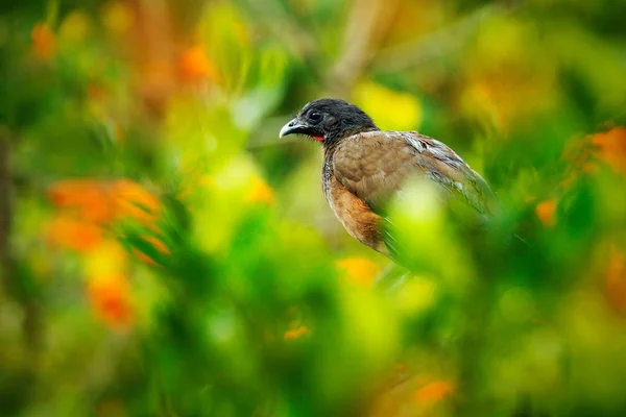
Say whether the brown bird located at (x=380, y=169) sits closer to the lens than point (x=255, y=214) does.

No

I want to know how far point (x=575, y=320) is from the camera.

Approx. 0.877 m

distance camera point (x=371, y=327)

Approx. 0.811 m

